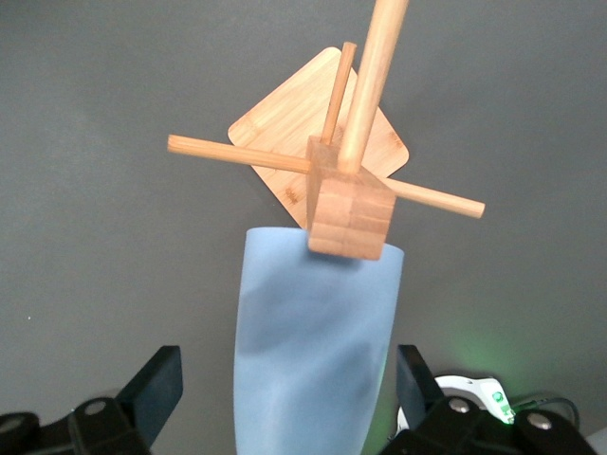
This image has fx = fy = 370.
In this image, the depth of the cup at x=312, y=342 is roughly 14.4 cm.
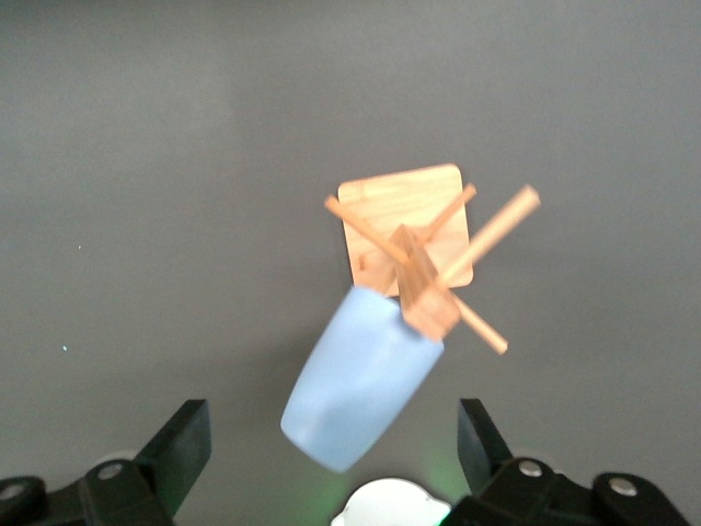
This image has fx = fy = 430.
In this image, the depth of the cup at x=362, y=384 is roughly 25.9 cm.
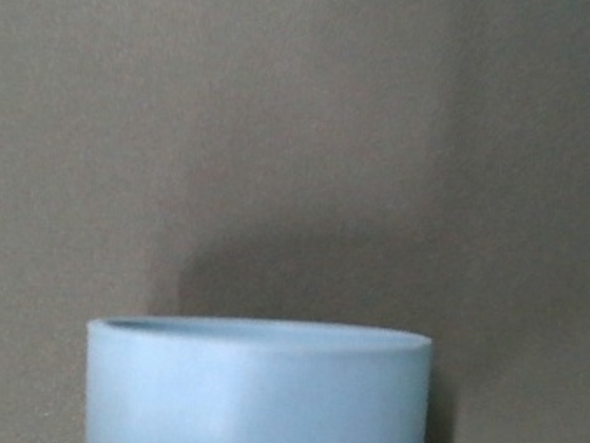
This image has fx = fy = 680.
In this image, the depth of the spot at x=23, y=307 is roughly 19.0 cm.
